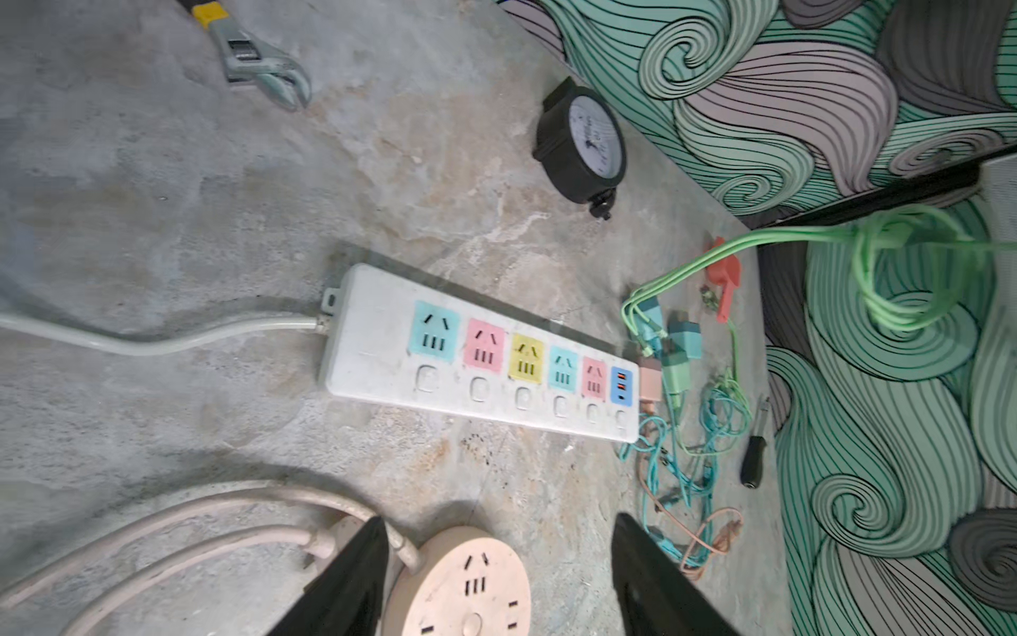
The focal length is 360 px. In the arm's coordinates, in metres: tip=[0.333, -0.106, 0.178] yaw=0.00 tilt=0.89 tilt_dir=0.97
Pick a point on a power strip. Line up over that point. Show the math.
Power strip: at (478, 363)
Going straight down, the gripper lands at: (344, 467)
Error right in the image: about 0.080 m
Error up in the image: about 0.064 m
Image right, in the arm's axes = (cos(yaw), sin(yaw)) = (cos(0.00), sin(0.00)) = (1.000, 0.000)
Image up, in the arm's axes = (-sin(yaw), cos(yaw)) = (0.000, 1.000)
Move = error right * image right + error up * image up = 0.080 * (1.000, 0.000) + 0.064 * (0.000, 1.000) = (0.080, 0.064) m
New position = tip + move = (0.333, -0.106) + (0.080, 0.064) = (0.413, -0.042) m
Length of the move = sqrt(0.080^2 + 0.064^2) = 0.102 m
Lined up already (within 0.02 m)? 0.102 >= 0.02, so no
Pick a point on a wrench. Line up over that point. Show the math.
Wrench: at (258, 60)
Going straight down, the gripper lands at: (344, 467)
Error right in the image: about -0.077 m
Error up in the image: about 0.234 m
Image right, in the arm's axes = (cos(yaw), sin(yaw)) = (cos(0.00), sin(0.00)) = (1.000, 0.000)
Image up, in the arm's axes = (-sin(yaw), cos(yaw)) = (0.000, 1.000)
Move = error right * image right + error up * image up = -0.077 * (1.000, 0.000) + 0.234 * (0.000, 1.000) = (-0.077, 0.234) m
New position = tip + move = (0.333, -0.106) + (-0.077, 0.234) = (0.256, 0.128) m
Length of the move = sqrt((-0.077)^2 + 0.234^2) = 0.246 m
Lined up already (within 0.02 m)? 0.246 >= 0.02, so no
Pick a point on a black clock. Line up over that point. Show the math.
Black clock: at (583, 149)
Going straight down, the gripper lands at: (344, 467)
Error right in the image: about 0.203 m
Error up in the image: about 0.286 m
Image right, in the arm's axes = (cos(yaw), sin(yaw)) = (cos(0.00), sin(0.00)) = (1.000, 0.000)
Image up, in the arm's axes = (-sin(yaw), cos(yaw)) = (0.000, 1.000)
Move = error right * image right + error up * image up = 0.203 * (1.000, 0.000) + 0.286 * (0.000, 1.000) = (0.203, 0.286) m
New position = tip + move = (0.333, -0.106) + (0.203, 0.286) = (0.536, 0.180) m
Length of the move = sqrt(0.203^2 + 0.286^2) = 0.351 m
Lined up already (within 0.02 m)? 0.351 >= 0.02, so no
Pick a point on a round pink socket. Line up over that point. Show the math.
Round pink socket: at (462, 583)
Going straight down, the gripper lands at: (344, 467)
Error right in the image: about 0.073 m
Error up in the image: about -0.071 m
Image right, in the arm's axes = (cos(yaw), sin(yaw)) = (cos(0.00), sin(0.00)) = (1.000, 0.000)
Image up, in the arm's axes = (-sin(yaw), cos(yaw)) = (0.000, 1.000)
Move = error right * image right + error up * image up = 0.073 * (1.000, 0.000) + (-0.071) * (0.000, 1.000) = (0.073, -0.071) m
New position = tip + move = (0.333, -0.106) + (0.073, -0.071) = (0.406, -0.177) m
Length of the move = sqrt(0.073^2 + (-0.071)^2) = 0.102 m
Lined up already (within 0.02 m)? 0.102 >= 0.02, so no
